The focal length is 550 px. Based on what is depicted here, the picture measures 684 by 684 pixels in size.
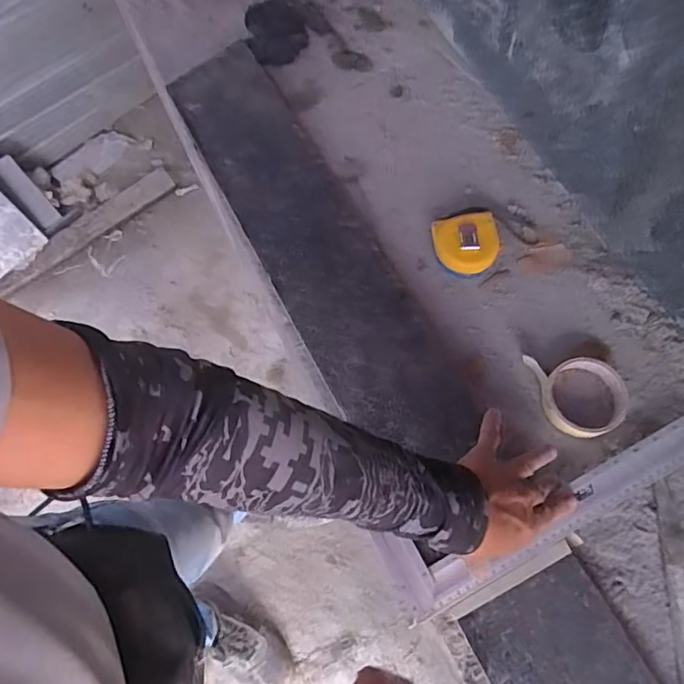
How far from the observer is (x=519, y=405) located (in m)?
0.61

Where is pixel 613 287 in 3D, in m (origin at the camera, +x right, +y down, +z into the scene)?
(0.327, -0.066, 0.662)

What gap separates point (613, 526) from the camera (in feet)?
1.87

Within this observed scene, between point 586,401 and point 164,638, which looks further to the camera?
point 586,401

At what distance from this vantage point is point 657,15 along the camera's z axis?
18.98 inches

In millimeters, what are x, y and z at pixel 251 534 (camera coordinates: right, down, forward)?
(-220, 468, 1333)

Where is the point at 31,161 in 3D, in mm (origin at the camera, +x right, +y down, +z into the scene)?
(-950, -553, 1676)

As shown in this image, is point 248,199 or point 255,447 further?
point 248,199

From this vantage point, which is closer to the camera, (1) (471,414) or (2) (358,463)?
(2) (358,463)

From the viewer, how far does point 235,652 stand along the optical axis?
117.7cm

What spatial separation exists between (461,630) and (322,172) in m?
0.56

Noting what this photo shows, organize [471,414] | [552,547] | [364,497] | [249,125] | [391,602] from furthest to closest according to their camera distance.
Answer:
[391,602] → [249,125] → [471,414] → [552,547] → [364,497]

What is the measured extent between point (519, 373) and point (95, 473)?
0.49m

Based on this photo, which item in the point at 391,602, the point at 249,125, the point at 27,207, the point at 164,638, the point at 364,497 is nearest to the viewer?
the point at 364,497

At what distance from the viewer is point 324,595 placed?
1292mm

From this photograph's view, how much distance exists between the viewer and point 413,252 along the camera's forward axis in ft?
2.23

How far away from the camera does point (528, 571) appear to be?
1.755ft

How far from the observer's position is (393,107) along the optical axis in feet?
2.58

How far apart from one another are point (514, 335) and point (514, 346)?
0.048 feet

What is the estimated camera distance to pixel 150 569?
46.9 cm

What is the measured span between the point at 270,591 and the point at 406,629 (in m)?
0.33

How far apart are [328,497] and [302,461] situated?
33 mm

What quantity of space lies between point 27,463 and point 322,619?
1195 millimetres
